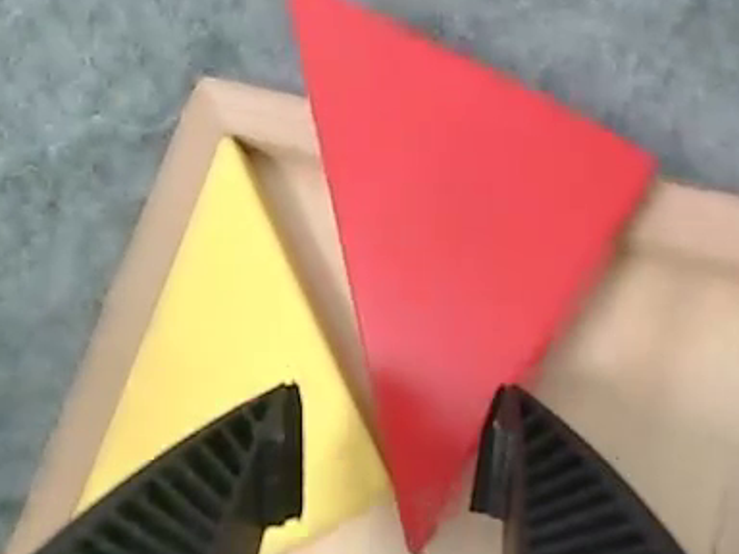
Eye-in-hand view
[INFO] nearest pick (pixel <4, 404>, pixel <466, 451>): Pixel <466, 451>
[INFO] distance from pixel <466, 451> to pixel <589, 351>: 2.5 centimetres
[INFO] pixel <347, 14> z distance from camera: 15.9 centimetres
[INFO] estimated depth of pixel <280, 327>: 14.9 centimetres
[INFO] pixel <68, 131> depth estimate: 17.2 centimetres
[INFO] est. distance pixel <4, 404> to pixel <253, 533>: 7.5 centimetres
